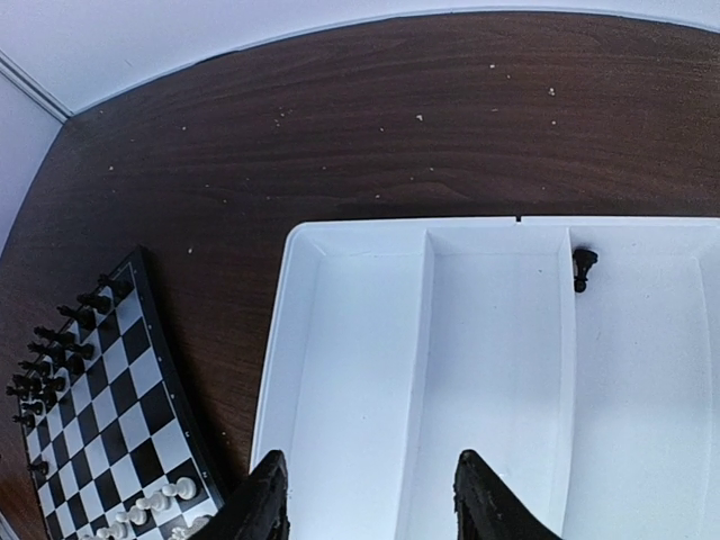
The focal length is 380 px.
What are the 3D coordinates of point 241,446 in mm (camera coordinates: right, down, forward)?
(-84, 122, 231)

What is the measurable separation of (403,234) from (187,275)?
0.639 ft

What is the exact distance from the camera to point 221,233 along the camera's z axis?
30.7 cm

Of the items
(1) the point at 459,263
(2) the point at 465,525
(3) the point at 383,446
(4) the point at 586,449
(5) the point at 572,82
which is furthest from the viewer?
(5) the point at 572,82

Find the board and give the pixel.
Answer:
(108,383)

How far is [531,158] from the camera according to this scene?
0.806ft

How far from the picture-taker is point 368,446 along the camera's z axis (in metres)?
0.21

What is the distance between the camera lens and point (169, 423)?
0.24 metres

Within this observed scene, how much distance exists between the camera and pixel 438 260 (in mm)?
232

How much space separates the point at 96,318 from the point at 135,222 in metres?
0.11

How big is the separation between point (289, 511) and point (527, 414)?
15.5cm

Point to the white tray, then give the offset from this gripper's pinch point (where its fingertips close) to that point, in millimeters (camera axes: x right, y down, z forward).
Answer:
(338,371), offset (-18, 10, 137)

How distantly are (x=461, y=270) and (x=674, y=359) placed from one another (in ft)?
0.47

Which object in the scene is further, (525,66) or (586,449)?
(525,66)

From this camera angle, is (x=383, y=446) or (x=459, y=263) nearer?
(x=383, y=446)

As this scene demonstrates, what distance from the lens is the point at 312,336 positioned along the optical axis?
0.24 m

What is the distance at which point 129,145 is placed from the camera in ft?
1.42

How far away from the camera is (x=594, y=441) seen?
16.7 centimetres

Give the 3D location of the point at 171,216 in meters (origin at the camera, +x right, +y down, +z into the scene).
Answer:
(-0.190, -0.049, 0.339)
